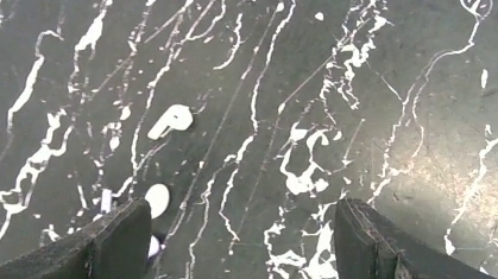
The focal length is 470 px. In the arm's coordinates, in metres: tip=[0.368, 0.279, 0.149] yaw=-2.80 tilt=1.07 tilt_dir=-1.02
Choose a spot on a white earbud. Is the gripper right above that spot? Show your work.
White earbud: at (177, 119)
Where the gripper would land: (327, 215)
Offset right in the image ≈ -0.094 m
Offset up in the image ≈ 0.062 m
Image right, in the arm's axes = (cos(yaw), sin(yaw)) = (cos(-2.80), sin(-2.80)) = (-0.942, -0.335)
Image up, in the arm's axes = (-sin(yaw), cos(yaw)) = (0.335, -0.942)
Move = offset right · image right + offset up · image up = -0.094 · (-0.942, -0.335) + 0.062 · (0.335, -0.942) = (0.109, -0.027) m
Target = tip + move = (0.368, 0.279) + (0.109, -0.027) = (0.477, 0.252) m
Distance to move = √(0.109² + (-0.027)²) = 0.112 m
Lined up (within 0.02 m)? 0.112 ≥ 0.02, so no
